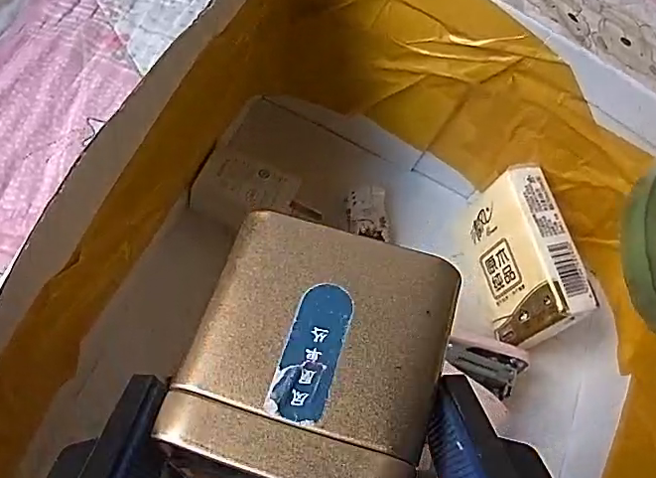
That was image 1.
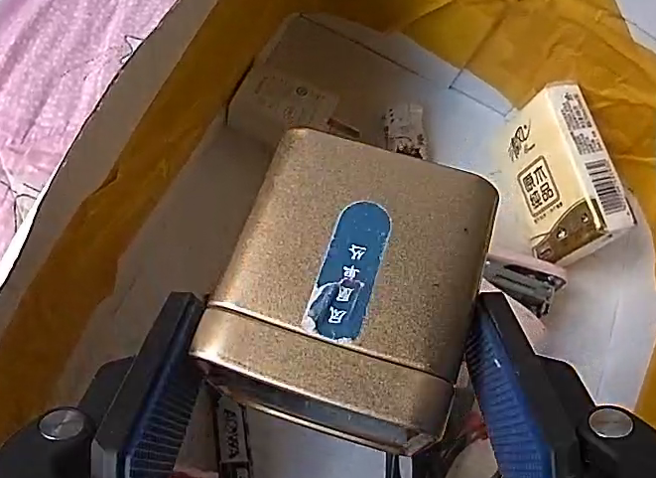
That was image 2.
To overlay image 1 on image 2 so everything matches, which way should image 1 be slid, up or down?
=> up
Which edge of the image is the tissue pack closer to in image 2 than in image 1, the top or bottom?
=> top
